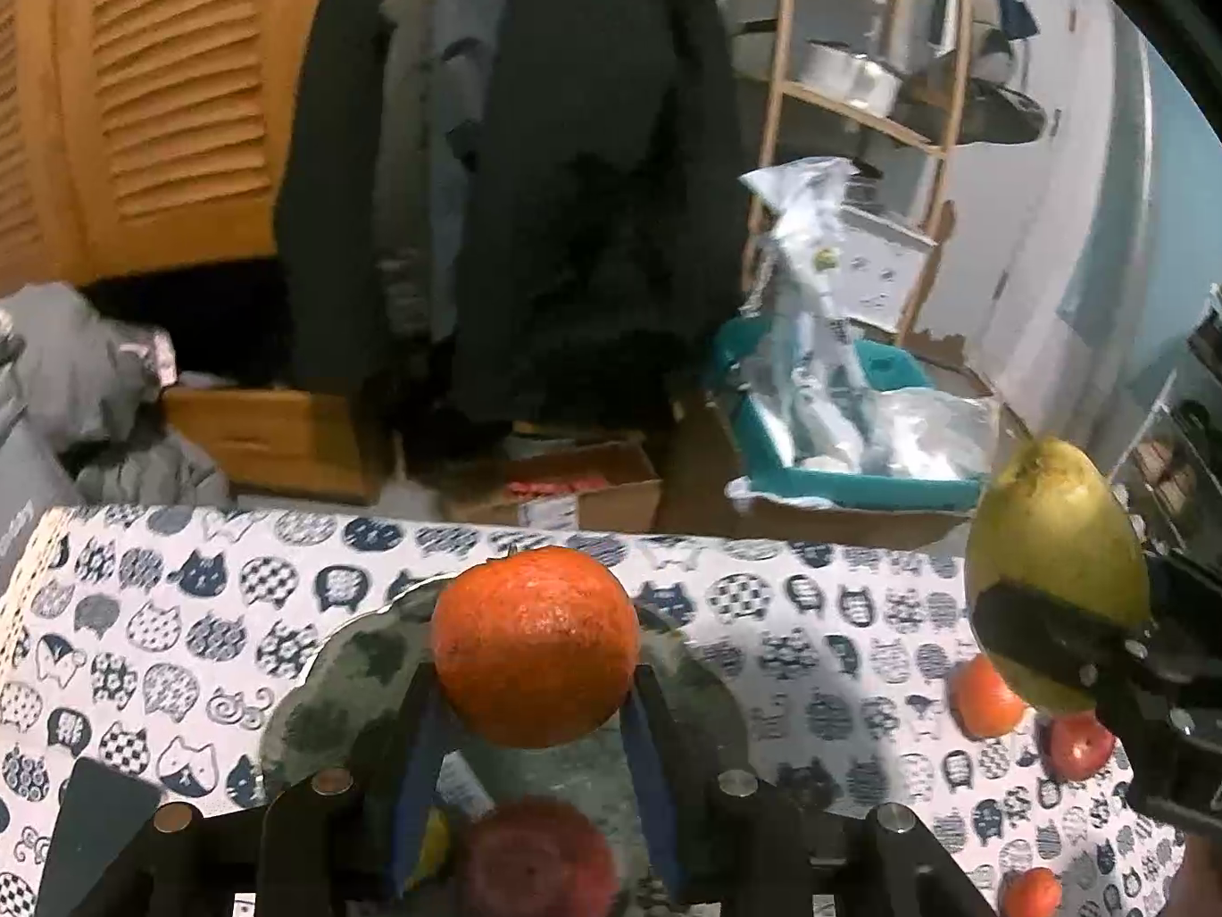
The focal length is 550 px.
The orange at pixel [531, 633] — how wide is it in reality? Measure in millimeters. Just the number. 41
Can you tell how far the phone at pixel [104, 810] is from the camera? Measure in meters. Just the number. 0.22
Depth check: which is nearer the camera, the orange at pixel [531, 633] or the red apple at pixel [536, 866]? orange
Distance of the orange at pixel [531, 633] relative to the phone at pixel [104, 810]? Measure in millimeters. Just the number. 315
